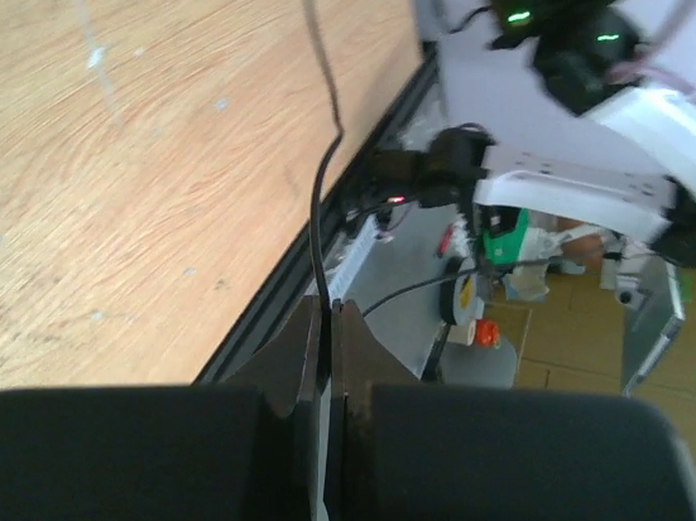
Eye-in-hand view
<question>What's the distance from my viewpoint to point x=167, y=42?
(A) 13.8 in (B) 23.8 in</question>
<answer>A</answer>
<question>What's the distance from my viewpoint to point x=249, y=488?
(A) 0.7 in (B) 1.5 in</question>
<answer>B</answer>
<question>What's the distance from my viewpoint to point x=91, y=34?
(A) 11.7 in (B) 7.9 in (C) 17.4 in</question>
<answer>A</answer>
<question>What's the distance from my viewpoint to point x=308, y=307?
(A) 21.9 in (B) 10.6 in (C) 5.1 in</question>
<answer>C</answer>
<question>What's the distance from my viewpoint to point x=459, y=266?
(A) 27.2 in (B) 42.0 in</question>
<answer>B</answer>
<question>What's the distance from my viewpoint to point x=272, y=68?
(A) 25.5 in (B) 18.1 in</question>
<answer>B</answer>
